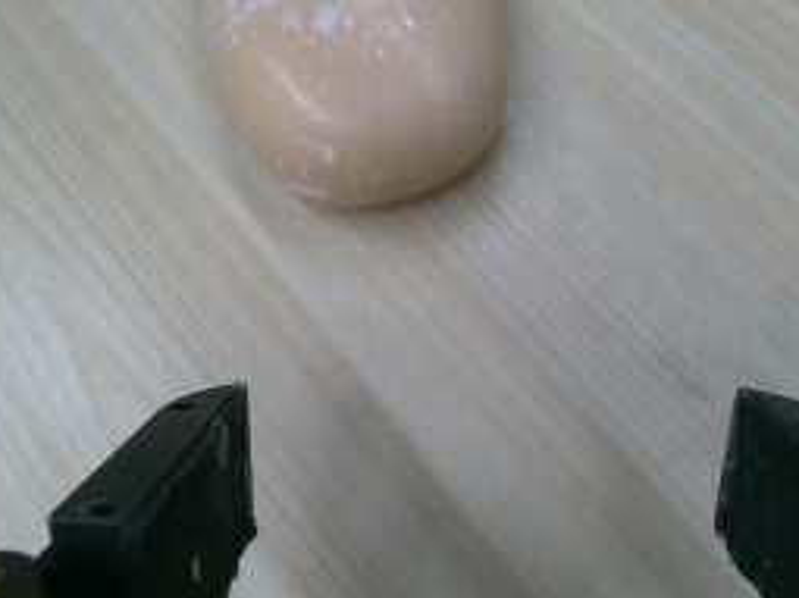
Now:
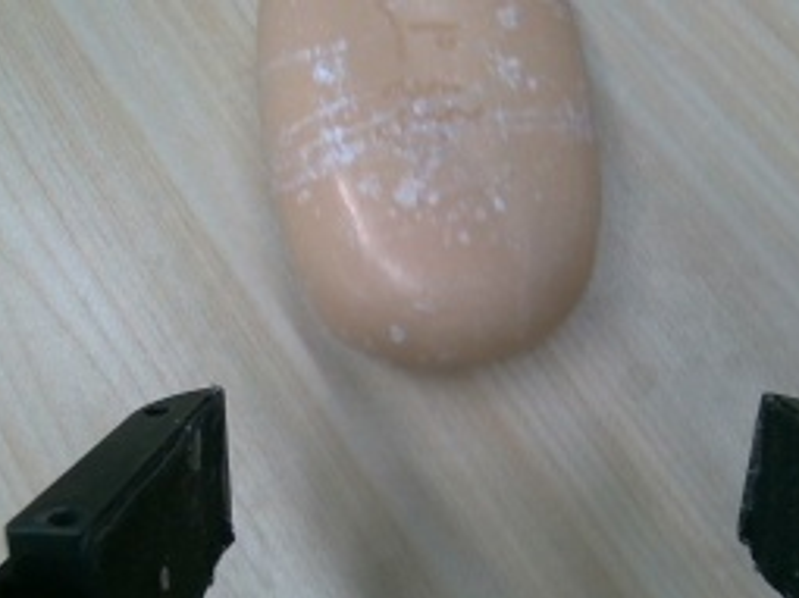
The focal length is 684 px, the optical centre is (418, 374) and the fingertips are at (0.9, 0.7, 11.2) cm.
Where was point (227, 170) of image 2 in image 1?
[169, 69]
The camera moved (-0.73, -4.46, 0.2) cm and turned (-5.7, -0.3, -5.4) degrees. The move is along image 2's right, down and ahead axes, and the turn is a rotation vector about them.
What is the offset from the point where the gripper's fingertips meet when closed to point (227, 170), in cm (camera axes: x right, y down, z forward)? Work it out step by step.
Same point in image 1: (169, 69)
Lens distortion: small
Without the rotation = (169, 69) rotated by (5.7, 0.3, 5.4) degrees = (194, -40)
Parallax in y = -40 - 170 = -210 px
Pixels from centre = -40 - 374 = -414 px
Depth = (focal length * move down - pixels from centre * move ahead) / parallax = (684 * (-4.46) - (-414) * 0.2) / (-210) = (-3050.64 - (-82.8)) / (-210) = -2967.84 / (-210) = 14.1 cm
Right of the camera = (x - centre x) * depth / focal length = (227 - 418) * 14.1 / 684 = -3.9 cm
Down from the camera = (y - centre y) * depth / focal length = (170 - 374) * 14.1 / 684 = -4.2 cm
From the fingertips = (right, down, depth) - fingertips = (-3.9, -4.2, 14.1) - (0.9, 0.7, 11.2) = (-4.8, -4.9, 2.9) cm
Between the fingers? no
